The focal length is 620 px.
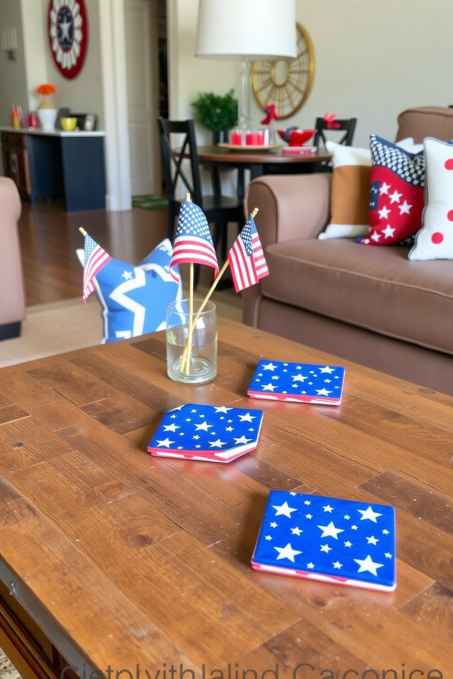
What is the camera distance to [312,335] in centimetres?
219

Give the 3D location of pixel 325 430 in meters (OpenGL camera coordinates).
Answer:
(0.17, -0.16, -1.08)

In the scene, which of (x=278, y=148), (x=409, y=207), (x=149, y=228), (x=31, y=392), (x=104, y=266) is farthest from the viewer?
(x=149, y=228)

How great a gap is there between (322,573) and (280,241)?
1742 millimetres

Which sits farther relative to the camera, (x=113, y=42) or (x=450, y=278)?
(x=113, y=42)

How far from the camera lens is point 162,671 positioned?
60 cm

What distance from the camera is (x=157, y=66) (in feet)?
23.8

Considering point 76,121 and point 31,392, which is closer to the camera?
point 31,392

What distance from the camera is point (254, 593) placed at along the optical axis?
0.70 m

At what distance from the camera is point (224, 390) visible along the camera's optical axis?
1243 millimetres

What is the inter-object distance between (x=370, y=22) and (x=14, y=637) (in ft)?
15.2

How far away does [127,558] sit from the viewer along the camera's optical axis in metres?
0.76

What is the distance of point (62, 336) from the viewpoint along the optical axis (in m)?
2.72

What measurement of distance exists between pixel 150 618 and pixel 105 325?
1.22 metres

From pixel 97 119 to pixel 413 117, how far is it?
14.9 feet

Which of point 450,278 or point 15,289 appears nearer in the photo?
point 450,278

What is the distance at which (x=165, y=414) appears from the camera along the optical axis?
110 centimetres

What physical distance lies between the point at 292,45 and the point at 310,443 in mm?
3124

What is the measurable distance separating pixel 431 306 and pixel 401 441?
0.86 m

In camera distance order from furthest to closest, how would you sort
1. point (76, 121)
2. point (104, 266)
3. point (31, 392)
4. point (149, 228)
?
point (76, 121)
point (149, 228)
point (104, 266)
point (31, 392)

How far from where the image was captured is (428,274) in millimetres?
1867

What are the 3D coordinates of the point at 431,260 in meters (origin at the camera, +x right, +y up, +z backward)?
(0.67, 0.26, -2.03)

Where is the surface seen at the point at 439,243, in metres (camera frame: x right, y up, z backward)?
(0.69, 0.31, -2.01)
